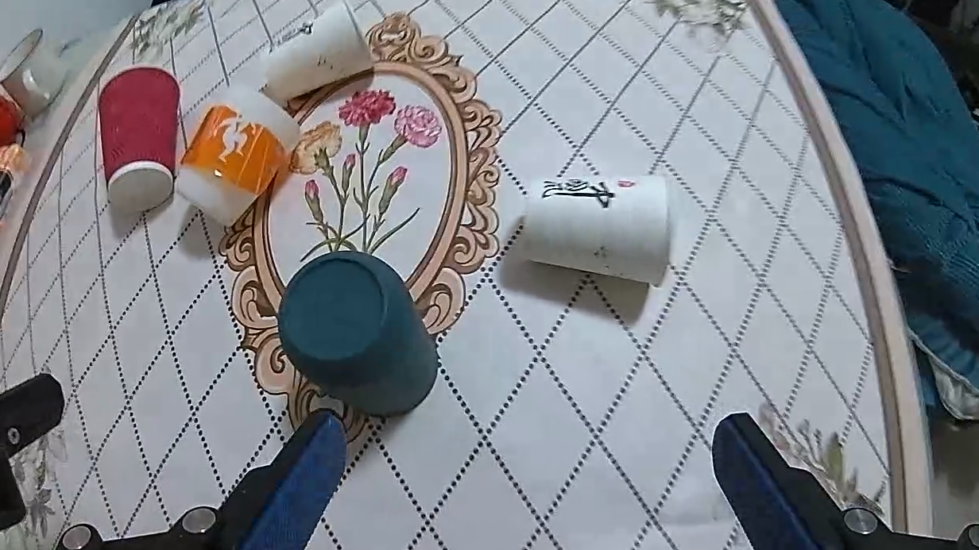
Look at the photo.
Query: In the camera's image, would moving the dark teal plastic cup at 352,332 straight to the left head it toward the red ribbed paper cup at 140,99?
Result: yes
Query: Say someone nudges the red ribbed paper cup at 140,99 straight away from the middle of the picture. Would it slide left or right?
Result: left
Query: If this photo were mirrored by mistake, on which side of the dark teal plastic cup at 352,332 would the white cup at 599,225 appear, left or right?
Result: left
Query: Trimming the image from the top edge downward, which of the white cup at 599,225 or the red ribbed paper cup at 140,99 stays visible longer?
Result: the white cup
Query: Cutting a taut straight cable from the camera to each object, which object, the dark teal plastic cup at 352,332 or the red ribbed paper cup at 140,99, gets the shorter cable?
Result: the dark teal plastic cup
